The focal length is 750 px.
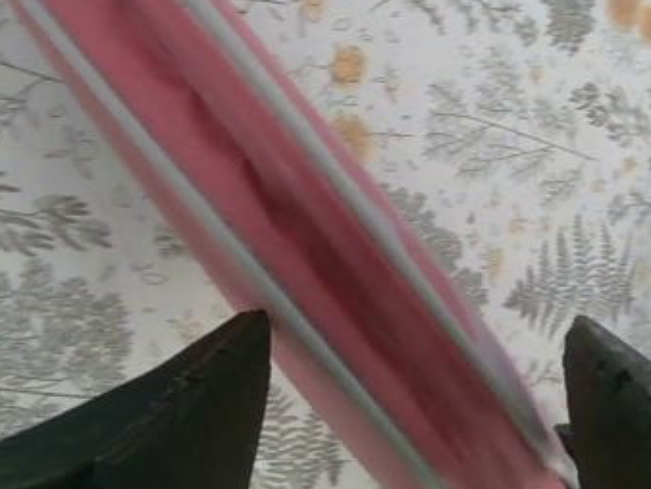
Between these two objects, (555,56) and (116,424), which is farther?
(555,56)

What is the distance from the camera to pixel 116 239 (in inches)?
12.66

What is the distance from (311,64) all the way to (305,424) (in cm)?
18.5

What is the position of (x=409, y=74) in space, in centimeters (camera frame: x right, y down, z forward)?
(4.5, -9.0, 39.3)

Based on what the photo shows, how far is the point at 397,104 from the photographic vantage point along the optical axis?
0.391 m

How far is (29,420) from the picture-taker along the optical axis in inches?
12.48

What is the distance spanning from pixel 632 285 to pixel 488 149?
8.40 inches

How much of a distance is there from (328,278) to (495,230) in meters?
0.326

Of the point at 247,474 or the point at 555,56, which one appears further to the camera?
the point at 555,56

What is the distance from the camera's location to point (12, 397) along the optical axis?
31.1cm

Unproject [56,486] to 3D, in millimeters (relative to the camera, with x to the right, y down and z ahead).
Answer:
(-23, 21, 69)

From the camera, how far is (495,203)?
452 millimetres

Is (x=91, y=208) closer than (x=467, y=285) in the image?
Yes

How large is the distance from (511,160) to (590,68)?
0.095m

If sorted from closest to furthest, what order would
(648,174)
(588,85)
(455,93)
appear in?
(455,93), (588,85), (648,174)

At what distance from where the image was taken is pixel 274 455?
0.393m

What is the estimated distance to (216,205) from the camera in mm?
146

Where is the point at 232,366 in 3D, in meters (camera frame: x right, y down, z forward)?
(-0.014, 0.019, 0.122)

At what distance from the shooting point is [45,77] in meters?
0.292

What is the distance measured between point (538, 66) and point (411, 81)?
0.344ft

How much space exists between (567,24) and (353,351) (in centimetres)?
37.5

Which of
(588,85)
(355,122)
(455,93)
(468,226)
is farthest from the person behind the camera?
(588,85)

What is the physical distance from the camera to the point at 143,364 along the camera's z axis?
341 mm
